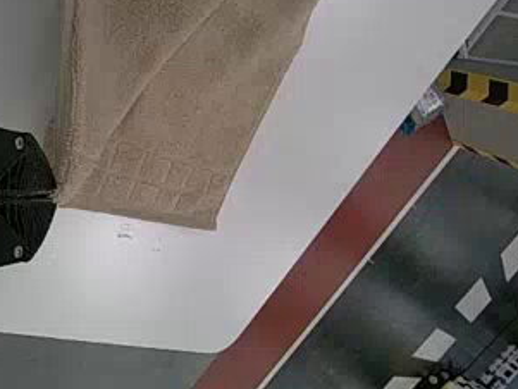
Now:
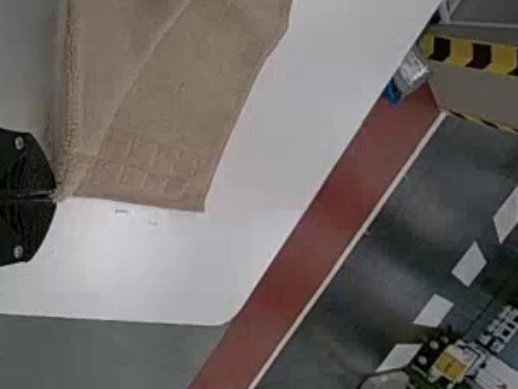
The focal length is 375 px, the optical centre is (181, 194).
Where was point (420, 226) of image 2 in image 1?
[426, 258]
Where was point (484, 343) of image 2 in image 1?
[485, 382]
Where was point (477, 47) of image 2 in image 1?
[494, 84]
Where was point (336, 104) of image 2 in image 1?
[349, 139]
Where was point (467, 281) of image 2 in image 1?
[470, 317]
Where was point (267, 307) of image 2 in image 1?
[265, 329]
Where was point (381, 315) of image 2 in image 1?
[380, 345]
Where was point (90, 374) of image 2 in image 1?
[80, 384]
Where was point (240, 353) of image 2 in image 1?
[233, 374]
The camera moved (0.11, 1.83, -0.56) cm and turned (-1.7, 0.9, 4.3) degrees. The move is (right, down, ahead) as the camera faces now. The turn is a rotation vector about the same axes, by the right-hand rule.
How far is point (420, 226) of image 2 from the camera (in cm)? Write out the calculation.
In image 1: (426, 258)
Lens distortion: small
Corrected for the turn = (426, 258) rotated by (1.7, -0.9, -4.3) degrees = (420, 228)
Shift in y = 228 - 226 = 2 px, too small to triangulate
Depth ≈ 363.0 cm
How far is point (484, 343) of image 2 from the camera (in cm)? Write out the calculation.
In image 1: (485, 382)
Lens distortion: small
Corrected for the turn = (485, 382) rotated by (1.7, -0.9, -4.3) degrees = (484, 344)
Shift in y = 344 - 343 = 1 px, too small to triangulate
Depth ≈ 1061.5 cm
